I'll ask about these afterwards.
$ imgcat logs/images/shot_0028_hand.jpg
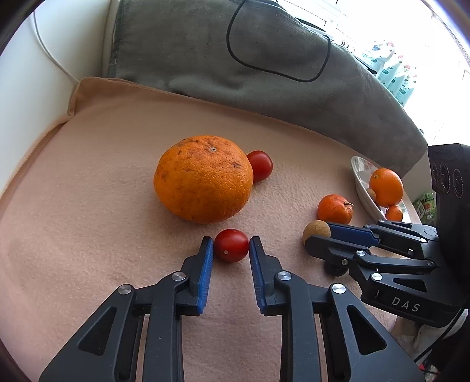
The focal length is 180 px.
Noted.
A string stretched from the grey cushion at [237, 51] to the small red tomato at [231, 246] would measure 25 cm.
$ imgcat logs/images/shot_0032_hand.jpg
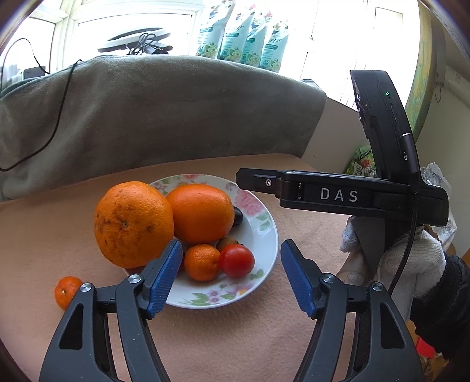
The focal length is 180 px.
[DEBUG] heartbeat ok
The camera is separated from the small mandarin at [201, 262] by 15 cm.
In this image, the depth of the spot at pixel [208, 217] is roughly 17 cm.
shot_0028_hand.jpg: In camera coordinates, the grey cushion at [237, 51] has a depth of 19 cm.
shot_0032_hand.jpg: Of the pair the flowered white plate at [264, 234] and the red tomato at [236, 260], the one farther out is the flowered white plate.
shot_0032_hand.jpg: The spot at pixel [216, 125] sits 28 cm from the camera.
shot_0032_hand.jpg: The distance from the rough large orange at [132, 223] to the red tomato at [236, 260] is 9 cm.
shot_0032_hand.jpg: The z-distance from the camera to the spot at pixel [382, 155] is 9 cm.
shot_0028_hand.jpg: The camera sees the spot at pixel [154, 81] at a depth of 23 cm.
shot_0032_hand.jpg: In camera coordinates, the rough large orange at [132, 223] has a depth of 11 cm.
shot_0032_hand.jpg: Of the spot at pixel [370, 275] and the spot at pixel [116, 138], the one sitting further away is the spot at pixel [116, 138].
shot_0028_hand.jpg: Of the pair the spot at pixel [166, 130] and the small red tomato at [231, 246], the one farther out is the spot at pixel [166, 130].
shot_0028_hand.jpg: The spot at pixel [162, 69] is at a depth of 22 cm.
